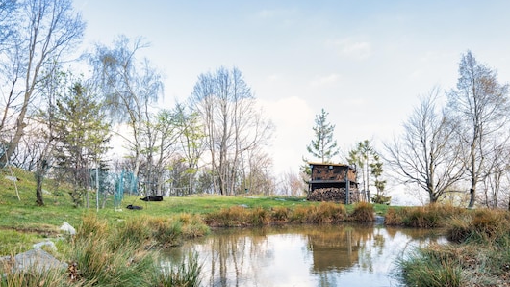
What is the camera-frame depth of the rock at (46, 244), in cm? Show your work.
Edges: (33, 245), (56, 248)
Real size across the line of sight ≈ 41.2 cm
Size in the image = sqrt((56 - 33)^2 + (248 - 245)^2) = 23 px
Focal length ≈ 320 px
Distance = focal length * real size / size in the image = 320 * 41.2 / 23 = 573.2 cm
